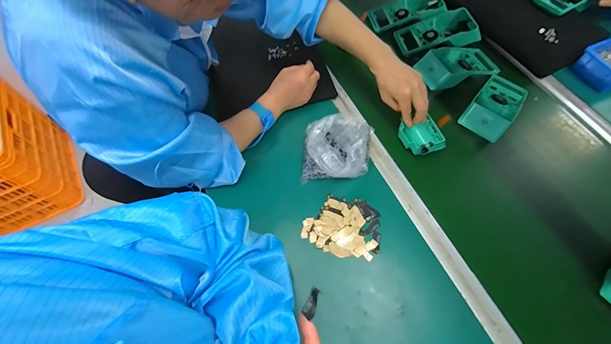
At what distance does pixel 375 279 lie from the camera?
43.4cm

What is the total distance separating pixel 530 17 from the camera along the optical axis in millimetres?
695

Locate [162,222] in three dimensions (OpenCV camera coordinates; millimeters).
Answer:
(-143, 50, 283)

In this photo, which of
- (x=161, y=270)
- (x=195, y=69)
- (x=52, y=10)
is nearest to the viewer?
(x=161, y=270)

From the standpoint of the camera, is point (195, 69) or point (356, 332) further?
point (195, 69)

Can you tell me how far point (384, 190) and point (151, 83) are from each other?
1.288ft

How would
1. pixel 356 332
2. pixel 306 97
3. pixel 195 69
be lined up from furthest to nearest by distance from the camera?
1. pixel 306 97
2. pixel 195 69
3. pixel 356 332

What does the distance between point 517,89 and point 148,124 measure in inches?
28.01

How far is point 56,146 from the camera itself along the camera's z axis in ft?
4.184

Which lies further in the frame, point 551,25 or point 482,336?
point 551,25

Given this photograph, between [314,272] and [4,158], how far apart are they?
117.2 cm

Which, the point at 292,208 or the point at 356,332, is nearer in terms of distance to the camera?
the point at 356,332

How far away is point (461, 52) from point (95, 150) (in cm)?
72.5

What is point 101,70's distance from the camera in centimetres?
28.9

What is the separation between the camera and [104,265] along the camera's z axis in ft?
0.667

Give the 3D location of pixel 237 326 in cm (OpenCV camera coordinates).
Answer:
(-6.4, 14.4, 26.6)

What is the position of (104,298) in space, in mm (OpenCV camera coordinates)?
(-138, 87, 195)

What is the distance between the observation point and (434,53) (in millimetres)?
620

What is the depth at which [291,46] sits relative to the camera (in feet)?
2.183

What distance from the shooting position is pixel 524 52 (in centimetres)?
66.3

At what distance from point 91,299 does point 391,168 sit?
0.464 m

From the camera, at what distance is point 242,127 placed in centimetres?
53.1

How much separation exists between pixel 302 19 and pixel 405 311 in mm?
512
